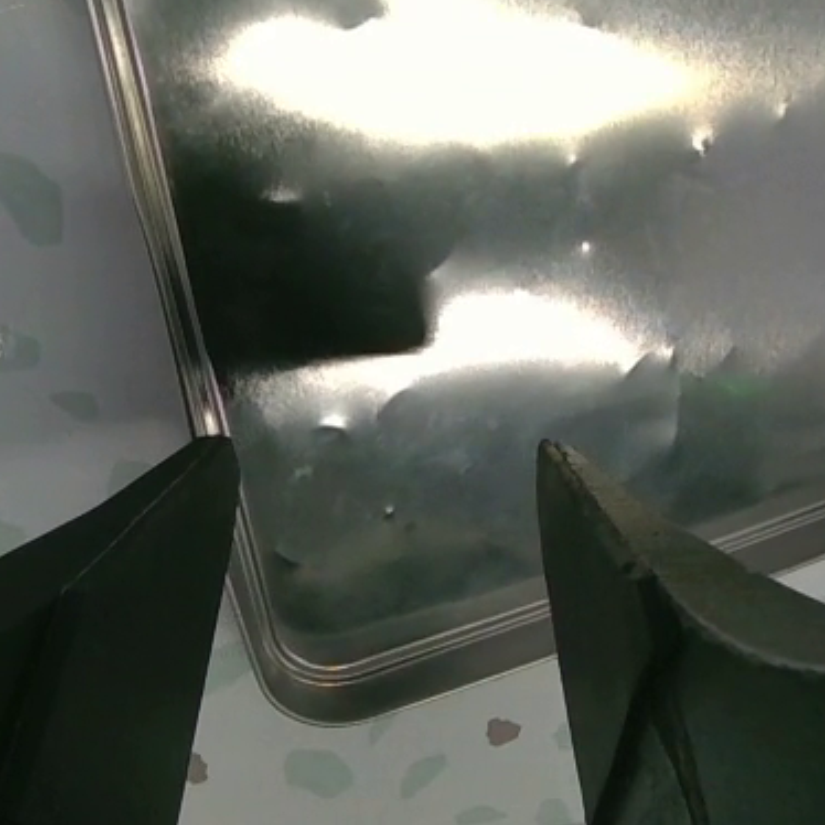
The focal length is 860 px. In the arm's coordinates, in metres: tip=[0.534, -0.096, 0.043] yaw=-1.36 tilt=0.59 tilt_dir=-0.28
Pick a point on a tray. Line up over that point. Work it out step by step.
Tray: pixel (561, 106)
Where the gripper would land: (351, 398)
Gap right in the image ≈ 0.041 m
Gap up in the image ≈ 0.055 m
Image right, in the arm's axes = (cos(yaw), sin(yaw)) = (cos(-1.36), sin(-1.36)) = (0.209, -0.978)
Image up, in the arm's axes = (-sin(yaw), cos(yaw)) = (0.978, 0.209)
Move = gap right · image right + gap up · image up = 0.041 · (0.209, -0.978) + 0.055 · (0.978, 0.209) = (0.062, -0.029) m
Target = tip + move = (0.534, -0.096) + (0.062, -0.029) = (0.596, -0.125) m
Length of the move = √(0.062² + (-0.029)²) = 0.068 m
Lined up before the move (within 0.02 m)? 0.068 ≥ 0.02, so no
